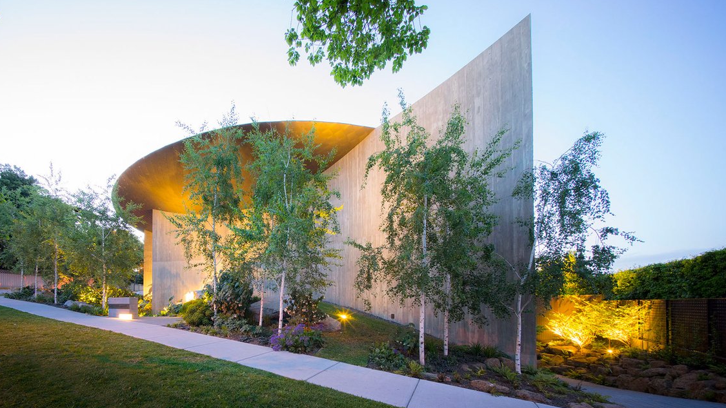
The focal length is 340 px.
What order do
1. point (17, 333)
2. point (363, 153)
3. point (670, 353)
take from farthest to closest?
1. point (363, 153)
2. point (670, 353)
3. point (17, 333)

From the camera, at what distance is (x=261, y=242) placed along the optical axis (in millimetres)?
9124

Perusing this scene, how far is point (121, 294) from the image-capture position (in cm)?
1794

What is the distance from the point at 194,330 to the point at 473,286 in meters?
7.73

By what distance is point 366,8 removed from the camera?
4.64 m

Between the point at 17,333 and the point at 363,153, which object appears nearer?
the point at 17,333

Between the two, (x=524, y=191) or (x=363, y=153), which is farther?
(x=363, y=153)

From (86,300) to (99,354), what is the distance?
13912 millimetres

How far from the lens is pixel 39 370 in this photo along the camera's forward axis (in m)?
4.69

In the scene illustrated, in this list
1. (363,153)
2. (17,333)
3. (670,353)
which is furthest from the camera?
(363,153)

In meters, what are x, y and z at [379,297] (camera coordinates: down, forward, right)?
(3.74, 13.57, 0.67)

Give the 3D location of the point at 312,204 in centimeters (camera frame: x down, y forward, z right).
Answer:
(2, 921, -139)

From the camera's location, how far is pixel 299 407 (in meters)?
4.15

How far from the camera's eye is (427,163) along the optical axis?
7.63 metres

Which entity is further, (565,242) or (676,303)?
(676,303)

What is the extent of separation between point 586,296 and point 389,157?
10.8m

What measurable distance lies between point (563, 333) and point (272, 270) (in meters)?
10.9

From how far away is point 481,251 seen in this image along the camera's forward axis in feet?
27.6

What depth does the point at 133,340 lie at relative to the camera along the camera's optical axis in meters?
7.34

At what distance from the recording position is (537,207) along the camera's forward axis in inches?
308

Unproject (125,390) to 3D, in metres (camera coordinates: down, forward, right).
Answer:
(2.30, 4.13, -2.92)

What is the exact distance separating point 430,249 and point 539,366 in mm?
6620

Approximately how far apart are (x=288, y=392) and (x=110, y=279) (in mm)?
13477
